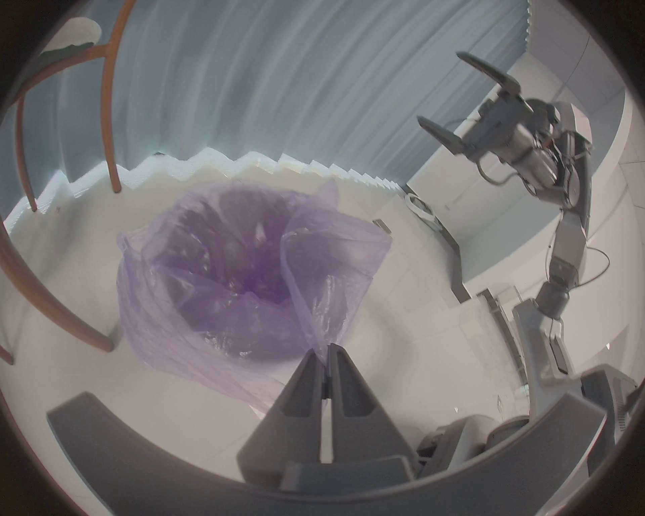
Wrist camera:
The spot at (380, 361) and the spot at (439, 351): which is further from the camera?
the spot at (439, 351)

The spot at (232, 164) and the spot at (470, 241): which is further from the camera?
the spot at (470, 241)

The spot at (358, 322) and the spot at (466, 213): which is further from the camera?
the spot at (466, 213)

